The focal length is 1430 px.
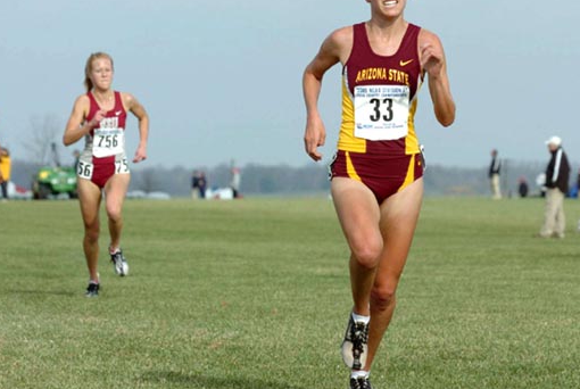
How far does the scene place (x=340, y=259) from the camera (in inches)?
950

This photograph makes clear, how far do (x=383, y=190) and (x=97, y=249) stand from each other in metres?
8.05

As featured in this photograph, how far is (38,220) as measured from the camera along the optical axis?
42220 mm

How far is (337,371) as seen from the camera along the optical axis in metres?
9.38

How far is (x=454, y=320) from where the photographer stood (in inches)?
510

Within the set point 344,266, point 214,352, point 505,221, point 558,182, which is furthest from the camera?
point 505,221

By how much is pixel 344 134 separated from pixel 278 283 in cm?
1028

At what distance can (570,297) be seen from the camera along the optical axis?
1577cm

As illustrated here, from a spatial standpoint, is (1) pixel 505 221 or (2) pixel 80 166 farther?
(1) pixel 505 221

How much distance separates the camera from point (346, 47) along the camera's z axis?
803cm

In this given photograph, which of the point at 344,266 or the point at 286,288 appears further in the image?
the point at 344,266

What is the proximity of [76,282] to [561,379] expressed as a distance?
1040 centimetres

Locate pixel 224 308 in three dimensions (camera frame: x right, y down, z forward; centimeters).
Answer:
(-65, 114, 1434)

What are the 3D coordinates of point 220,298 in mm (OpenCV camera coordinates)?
(-768, 1143, 15733)

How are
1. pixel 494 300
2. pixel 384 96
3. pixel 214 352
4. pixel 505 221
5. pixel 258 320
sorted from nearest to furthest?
pixel 384 96, pixel 214 352, pixel 258 320, pixel 494 300, pixel 505 221

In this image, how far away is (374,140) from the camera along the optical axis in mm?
7936

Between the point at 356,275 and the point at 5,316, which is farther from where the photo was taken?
the point at 5,316

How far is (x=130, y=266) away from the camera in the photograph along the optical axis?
72.1 feet

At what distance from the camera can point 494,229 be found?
125 feet

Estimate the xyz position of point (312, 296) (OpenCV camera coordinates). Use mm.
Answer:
(249, 1144, 16110)

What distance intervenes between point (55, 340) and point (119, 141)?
467cm

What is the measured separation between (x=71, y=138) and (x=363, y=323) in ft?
24.1

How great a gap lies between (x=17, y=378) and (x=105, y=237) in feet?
82.4
